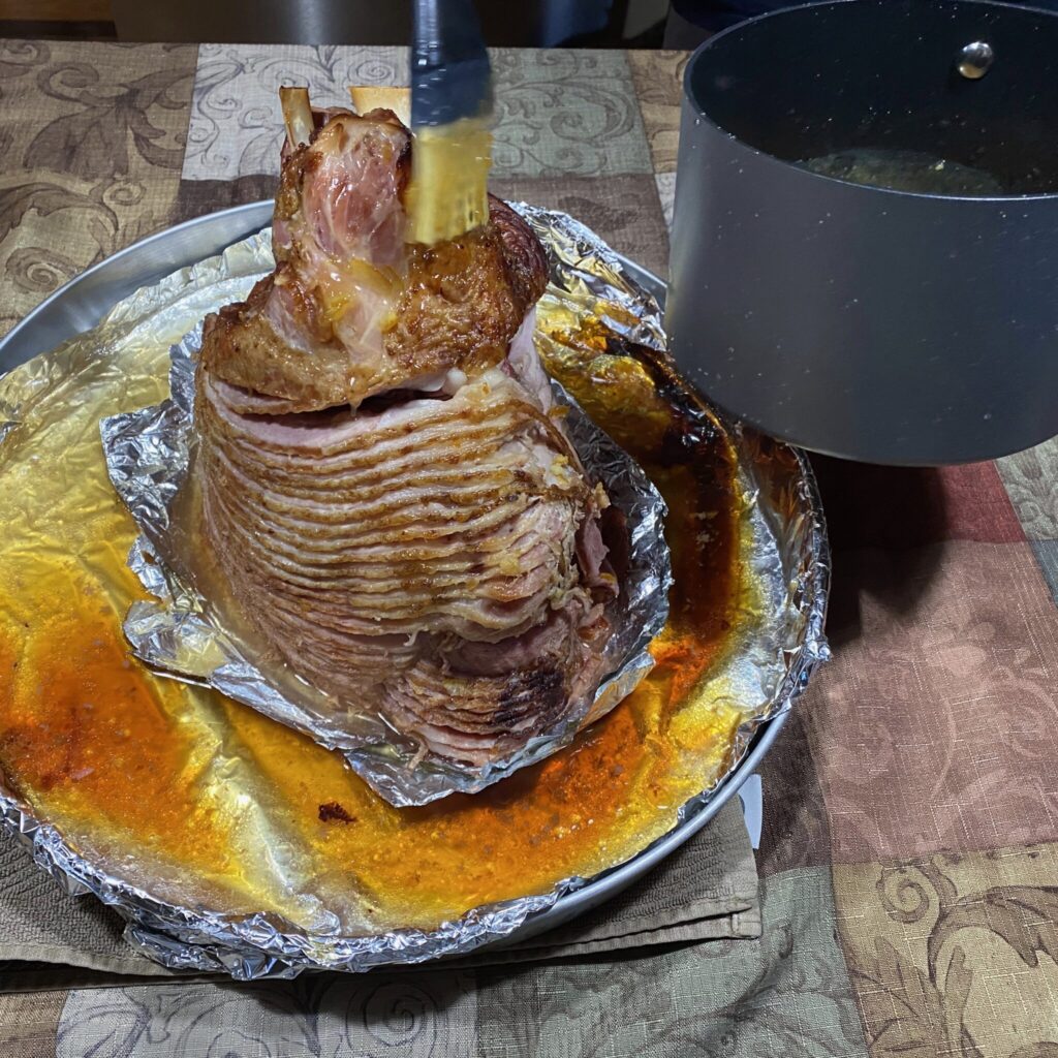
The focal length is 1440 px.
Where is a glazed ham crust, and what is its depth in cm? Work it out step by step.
Pixel: (402, 460)
Edges: (317, 117), (487, 761)
Apparent size = √((487 - 317)² + (761 - 117)²) = 666 px
Real size ≈ 25.1 cm
Distance from the camera = focal length × real size / apparent size = 1440 × 25.1 / 666 = 54.3 cm
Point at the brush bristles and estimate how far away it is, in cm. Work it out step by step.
Pixel: (448, 180)
Edges: (432, 245), (466, 118)
Apparent size = √((466 - 432)² + (245 - 118)²) = 131 px
Real size ≈ 4.8 cm
Distance from the camera = focal length × real size / apparent size = 1440 × 4.8 / 131 = 52.8 cm
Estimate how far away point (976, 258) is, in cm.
51.6
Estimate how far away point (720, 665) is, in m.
0.632
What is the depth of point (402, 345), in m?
0.528
